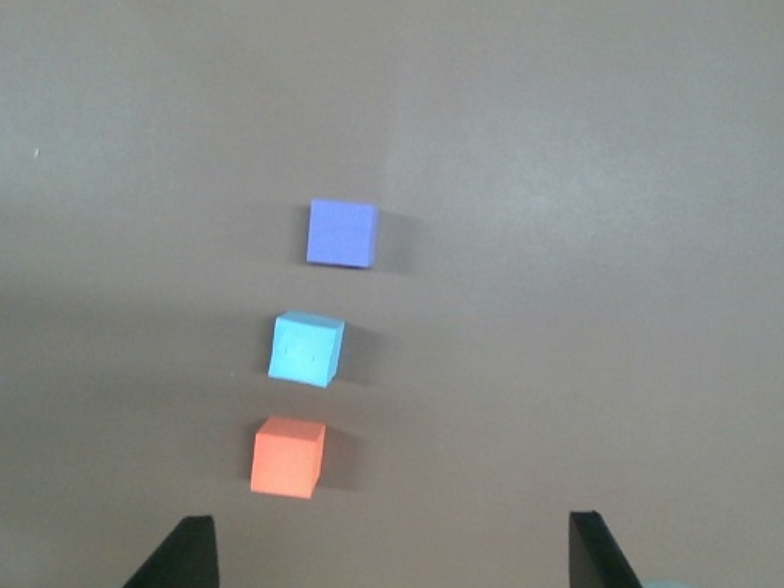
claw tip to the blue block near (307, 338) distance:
447 mm.
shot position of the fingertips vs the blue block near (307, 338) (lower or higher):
Lower.
